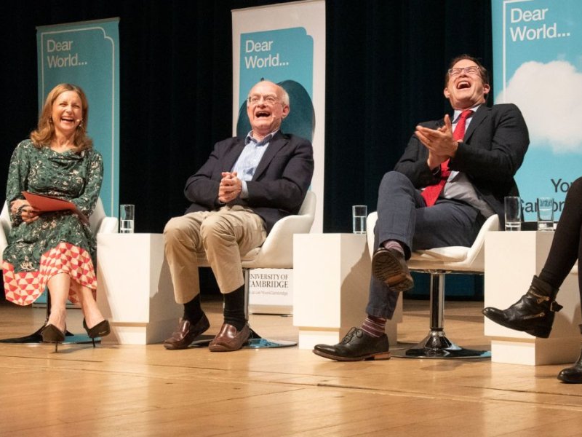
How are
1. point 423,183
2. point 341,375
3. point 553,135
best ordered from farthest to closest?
1. point 553,135
2. point 423,183
3. point 341,375

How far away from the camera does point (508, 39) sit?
17.5 feet

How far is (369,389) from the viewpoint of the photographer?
2.69 meters

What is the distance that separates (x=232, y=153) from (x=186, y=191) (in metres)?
0.27

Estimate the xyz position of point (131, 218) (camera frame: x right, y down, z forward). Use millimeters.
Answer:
(-663, -1, 4188)

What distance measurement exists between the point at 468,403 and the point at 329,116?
5.29 m

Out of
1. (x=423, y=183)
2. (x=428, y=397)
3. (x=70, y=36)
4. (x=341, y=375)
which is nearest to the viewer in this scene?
(x=428, y=397)

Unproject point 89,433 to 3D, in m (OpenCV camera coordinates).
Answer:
(-0.40, 0.43, 2.03)

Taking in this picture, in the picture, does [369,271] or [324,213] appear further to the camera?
[324,213]

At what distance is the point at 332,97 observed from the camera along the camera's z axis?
7.58 metres

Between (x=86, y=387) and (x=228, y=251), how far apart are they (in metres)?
1.12

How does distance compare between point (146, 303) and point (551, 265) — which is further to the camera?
point (146, 303)

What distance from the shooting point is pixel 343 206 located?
7.53 meters

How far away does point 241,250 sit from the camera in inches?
154

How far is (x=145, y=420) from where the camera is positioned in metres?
2.19

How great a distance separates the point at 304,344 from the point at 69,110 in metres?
1.40

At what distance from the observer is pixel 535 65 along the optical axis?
525 cm

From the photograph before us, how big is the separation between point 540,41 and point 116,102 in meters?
3.03

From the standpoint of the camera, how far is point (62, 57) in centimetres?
722

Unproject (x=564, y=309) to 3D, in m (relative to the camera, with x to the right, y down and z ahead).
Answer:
(0.93, 0.31, 3.36)

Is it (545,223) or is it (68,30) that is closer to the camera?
(545,223)

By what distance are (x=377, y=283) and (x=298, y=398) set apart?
94cm

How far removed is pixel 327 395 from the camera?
256cm
